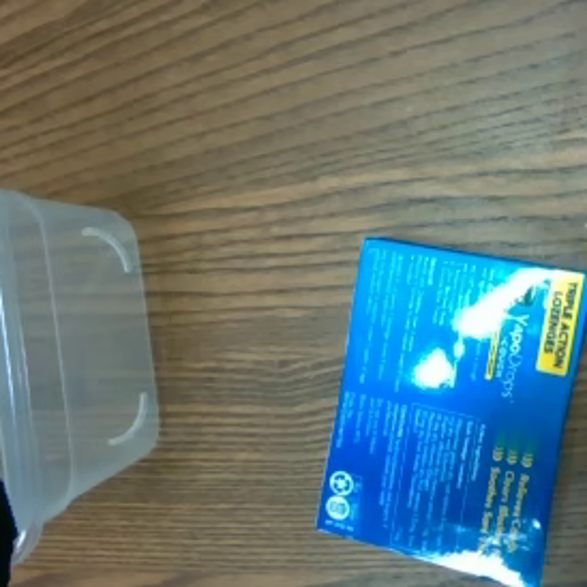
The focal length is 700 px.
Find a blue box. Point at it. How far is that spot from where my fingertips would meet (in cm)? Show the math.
Where the fingertips would meet: pixel (330, 517), depth ≈ 9.5 cm
Blue box: pixel (470, 320), depth ≈ 24.0 cm
Forward = object depth - fingertip depth = 24.0 - 9.5 = 14.5 cm
Right of the fingertips ≈ 4.8 cm
Down from the fingertips ≈ -1.5 cm
Straight-line distance = √(forward² + right² + down²) = √(14.5² + 4.8² + (-1.5)²) = 15.3 cm
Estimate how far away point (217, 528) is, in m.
0.304
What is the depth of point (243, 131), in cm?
29.8
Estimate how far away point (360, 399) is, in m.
0.254
